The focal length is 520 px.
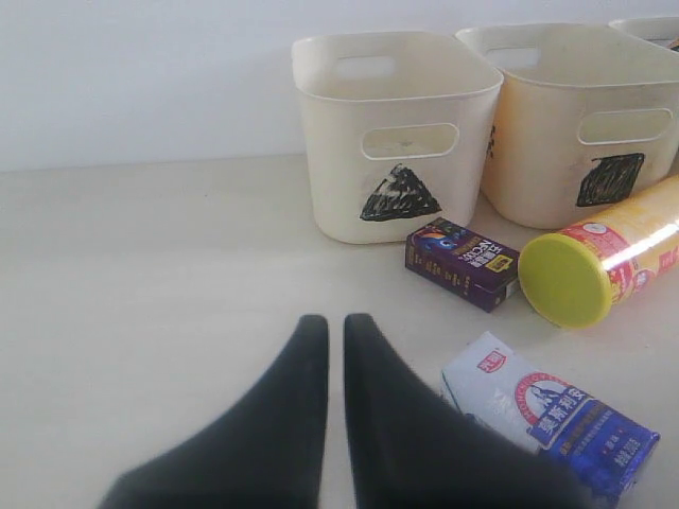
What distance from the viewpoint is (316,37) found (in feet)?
1.950

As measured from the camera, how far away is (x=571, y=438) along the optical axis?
0.807ft

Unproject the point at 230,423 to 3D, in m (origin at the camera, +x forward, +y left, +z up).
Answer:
(0.071, 0.014, -0.026)

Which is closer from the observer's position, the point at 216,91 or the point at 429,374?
the point at 429,374

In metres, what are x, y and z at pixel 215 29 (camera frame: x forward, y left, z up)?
(0.591, 0.136, 0.227)

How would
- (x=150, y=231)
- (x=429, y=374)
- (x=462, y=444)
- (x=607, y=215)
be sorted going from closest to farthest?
(x=462, y=444), (x=429, y=374), (x=607, y=215), (x=150, y=231)

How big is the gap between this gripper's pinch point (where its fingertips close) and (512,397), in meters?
0.181

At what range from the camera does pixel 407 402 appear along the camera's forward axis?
7.7cm

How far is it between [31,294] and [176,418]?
7.93 inches

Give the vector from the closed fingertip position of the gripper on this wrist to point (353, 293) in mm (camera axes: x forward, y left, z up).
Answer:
(306, -12, -19)

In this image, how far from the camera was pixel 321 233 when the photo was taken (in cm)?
50.5

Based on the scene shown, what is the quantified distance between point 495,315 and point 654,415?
11.6 cm

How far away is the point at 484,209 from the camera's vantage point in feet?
1.748

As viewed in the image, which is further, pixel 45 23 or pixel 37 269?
pixel 45 23

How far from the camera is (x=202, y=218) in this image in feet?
1.768

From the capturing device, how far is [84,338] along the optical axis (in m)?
0.388

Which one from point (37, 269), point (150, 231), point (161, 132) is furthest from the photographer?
point (161, 132)

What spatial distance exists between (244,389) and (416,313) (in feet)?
0.463

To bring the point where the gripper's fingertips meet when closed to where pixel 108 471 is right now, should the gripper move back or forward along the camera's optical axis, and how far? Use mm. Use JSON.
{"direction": "forward", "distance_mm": 175}

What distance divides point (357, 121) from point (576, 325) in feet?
0.710

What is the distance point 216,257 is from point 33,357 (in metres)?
0.162

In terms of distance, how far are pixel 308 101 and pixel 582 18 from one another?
40.9cm

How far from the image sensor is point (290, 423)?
70mm

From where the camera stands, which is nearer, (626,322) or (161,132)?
(626,322)

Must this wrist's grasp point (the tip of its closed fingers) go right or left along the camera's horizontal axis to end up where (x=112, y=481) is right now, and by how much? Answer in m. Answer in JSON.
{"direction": "left", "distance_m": 0.124}

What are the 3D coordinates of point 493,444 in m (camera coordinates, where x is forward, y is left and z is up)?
(0.065, -0.019, -0.026)

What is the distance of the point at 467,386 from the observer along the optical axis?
0.279 meters
